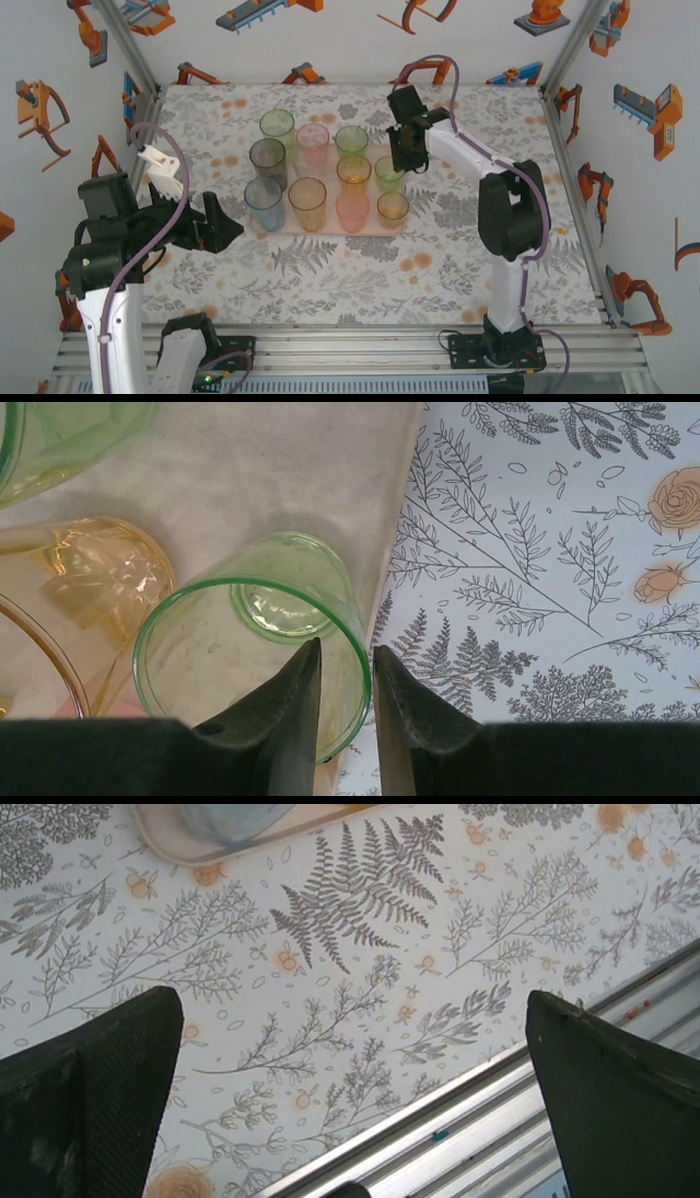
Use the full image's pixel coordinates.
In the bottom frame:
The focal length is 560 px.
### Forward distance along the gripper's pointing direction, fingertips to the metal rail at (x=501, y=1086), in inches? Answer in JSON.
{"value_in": 4.2}

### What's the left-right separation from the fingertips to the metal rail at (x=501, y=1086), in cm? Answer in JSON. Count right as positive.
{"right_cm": 11.7}

